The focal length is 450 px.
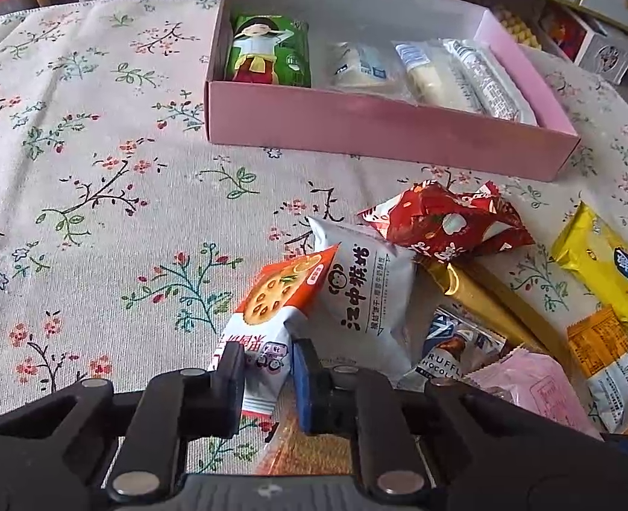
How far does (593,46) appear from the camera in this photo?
1099 millimetres

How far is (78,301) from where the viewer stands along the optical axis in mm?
188

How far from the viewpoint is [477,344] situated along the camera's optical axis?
0.198 meters

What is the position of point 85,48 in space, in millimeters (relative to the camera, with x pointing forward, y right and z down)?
(298, -179, -166)

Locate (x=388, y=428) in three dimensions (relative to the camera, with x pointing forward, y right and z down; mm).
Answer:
(77, 14, 31)

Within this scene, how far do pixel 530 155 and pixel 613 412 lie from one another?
0.174 meters

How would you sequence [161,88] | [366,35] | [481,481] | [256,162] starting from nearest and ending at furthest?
1. [481,481]
2. [256,162]
3. [161,88]
4. [366,35]

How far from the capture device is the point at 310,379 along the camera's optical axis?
4.13 inches

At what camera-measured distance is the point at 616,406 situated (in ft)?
0.632

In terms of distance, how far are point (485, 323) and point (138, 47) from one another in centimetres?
31.4

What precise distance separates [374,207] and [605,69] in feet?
4.734

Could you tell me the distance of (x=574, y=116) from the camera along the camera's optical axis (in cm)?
37.2

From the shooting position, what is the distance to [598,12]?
1032mm

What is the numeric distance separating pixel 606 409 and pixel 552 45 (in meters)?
1.463

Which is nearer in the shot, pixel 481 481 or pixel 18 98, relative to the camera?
pixel 481 481

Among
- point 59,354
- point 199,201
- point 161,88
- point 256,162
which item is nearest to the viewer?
point 59,354

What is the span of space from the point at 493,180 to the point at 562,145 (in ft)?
0.189

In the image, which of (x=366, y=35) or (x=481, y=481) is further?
(x=366, y=35)

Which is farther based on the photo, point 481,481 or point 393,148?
point 393,148

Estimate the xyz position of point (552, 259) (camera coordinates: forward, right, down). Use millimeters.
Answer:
(257, 152, 3)

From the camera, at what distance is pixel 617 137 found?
1.221 feet

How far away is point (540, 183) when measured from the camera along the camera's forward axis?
0.299 metres

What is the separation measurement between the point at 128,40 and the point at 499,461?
0.372m
